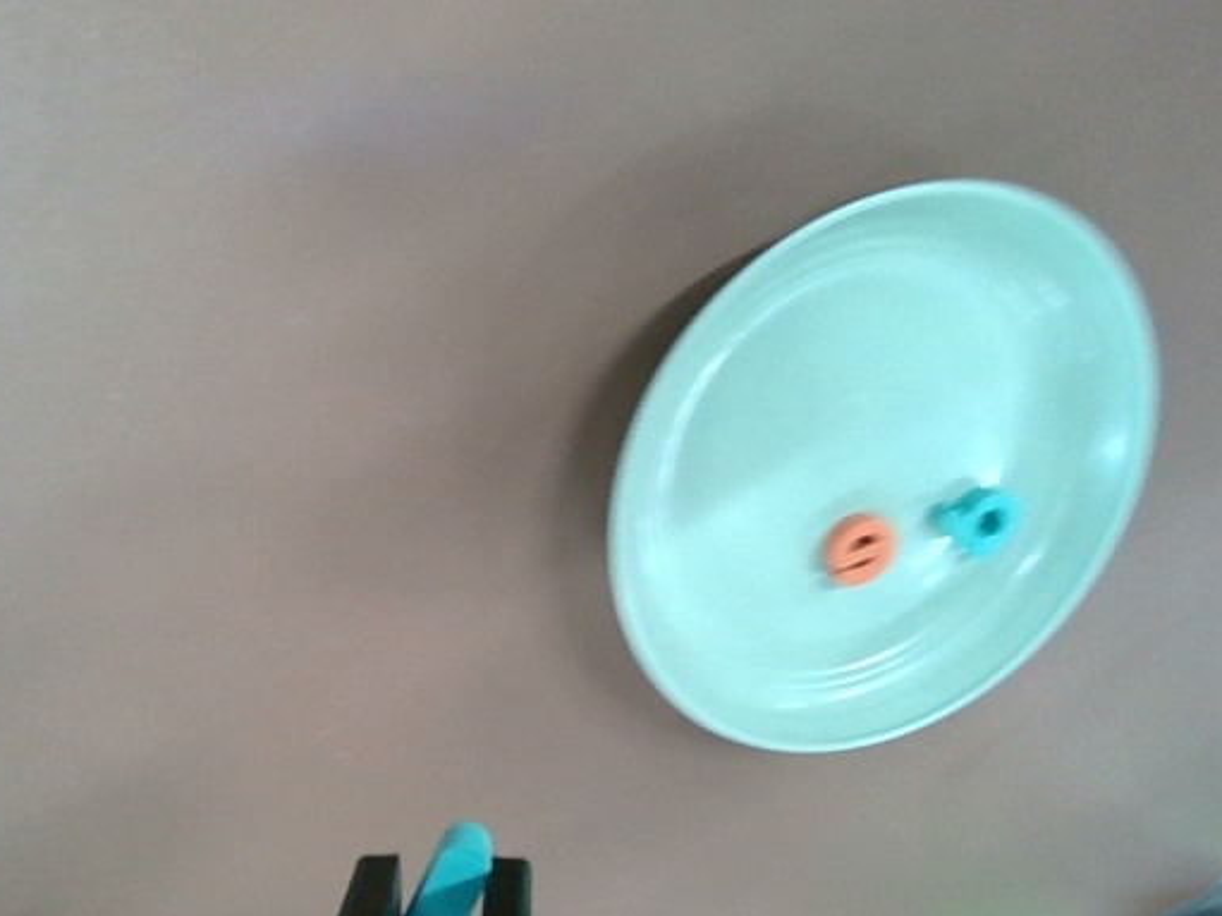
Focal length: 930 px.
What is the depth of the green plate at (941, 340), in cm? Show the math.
True span ≈ 19.7 cm
Opposite edges: (660, 689), (1107, 242)
Span in the image = √((1107 − 660)² + (689 − 242)²) = 632 px
Distance from the camera = focal length × true span / span in the image = 930 × 19.7 / 632 = 29.0 cm
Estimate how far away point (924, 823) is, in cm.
42.2
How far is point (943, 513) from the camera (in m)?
0.335
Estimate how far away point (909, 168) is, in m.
0.287
